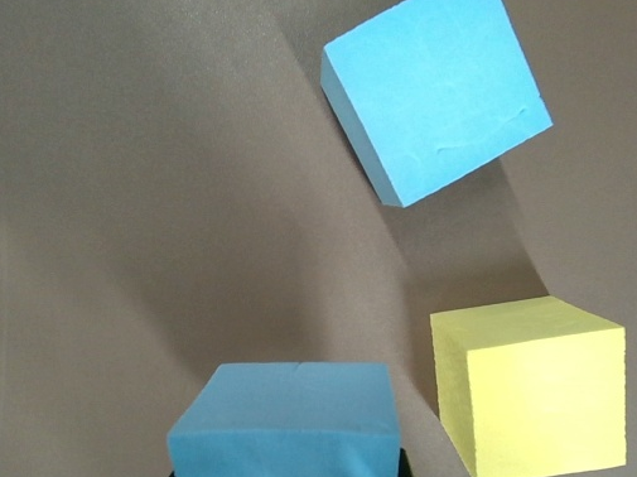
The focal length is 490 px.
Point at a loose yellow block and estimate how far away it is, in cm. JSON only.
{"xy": [530, 389], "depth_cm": 19.0}
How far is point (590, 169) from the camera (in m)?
0.232
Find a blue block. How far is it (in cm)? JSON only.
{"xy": [435, 97], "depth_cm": 16.7}
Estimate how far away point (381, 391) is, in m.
0.149
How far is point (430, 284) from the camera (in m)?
0.242
